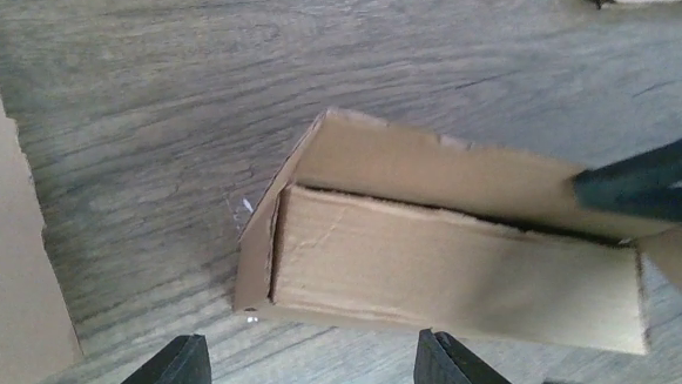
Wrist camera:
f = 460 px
### Which of the image's two halves, left or right, should you print if you want the cardboard seen at column 2, row 332 out of the print?
right

### If only the right half of the picture were blacked out, would the cardboard seen at column 2, row 332 be mostly blacked out too?
no

